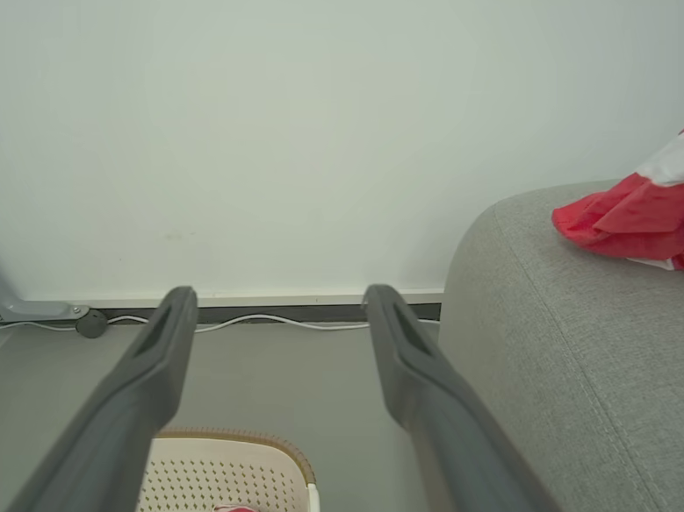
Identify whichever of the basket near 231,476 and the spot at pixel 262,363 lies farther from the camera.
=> The spot at pixel 262,363
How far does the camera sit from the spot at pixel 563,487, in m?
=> 0.263 metres
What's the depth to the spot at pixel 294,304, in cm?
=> 74.7 centimetres
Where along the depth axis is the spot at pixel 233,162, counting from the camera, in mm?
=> 622 millimetres
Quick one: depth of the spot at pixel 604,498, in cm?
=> 24.0 centimetres
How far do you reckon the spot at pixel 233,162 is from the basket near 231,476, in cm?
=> 41.7 centimetres
